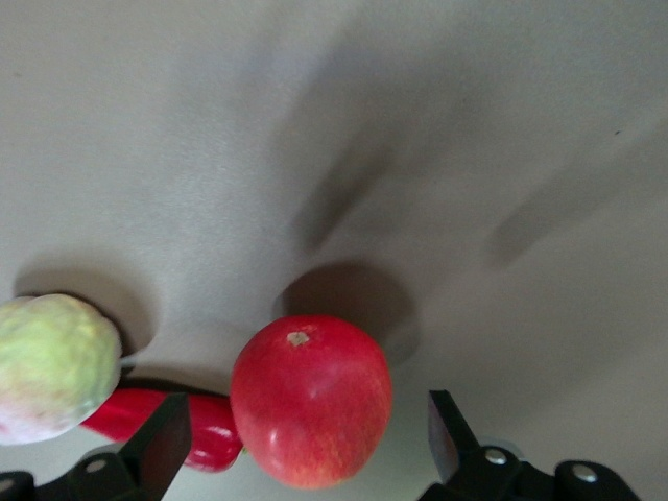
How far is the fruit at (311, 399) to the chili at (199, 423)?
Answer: Between the fruit at (311, 399) and the chili at (199, 423), the distance is 11.3cm.
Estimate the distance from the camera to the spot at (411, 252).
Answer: Seen from the camera, the spot at (411, 252) lies at a depth of 18.5cm.
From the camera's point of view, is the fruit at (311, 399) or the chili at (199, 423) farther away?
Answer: Looking at the chili at (199, 423) and the fruit at (311, 399), the one further back is the chili.
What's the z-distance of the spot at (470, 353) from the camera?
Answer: The spot at (470, 353) sits 21.3cm from the camera.
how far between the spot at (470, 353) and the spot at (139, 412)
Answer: In the real scene, the spot at (470, 353) and the spot at (139, 412) are separated by 19.1cm, point to point.
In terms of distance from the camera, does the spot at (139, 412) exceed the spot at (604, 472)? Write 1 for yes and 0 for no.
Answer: 1
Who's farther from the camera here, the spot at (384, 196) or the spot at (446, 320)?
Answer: Of the spot at (384, 196) and the spot at (446, 320), the more distant from the viewpoint is the spot at (446, 320).
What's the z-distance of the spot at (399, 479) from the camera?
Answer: The estimated depth of the spot at (399, 479) from the camera is 27.9cm.
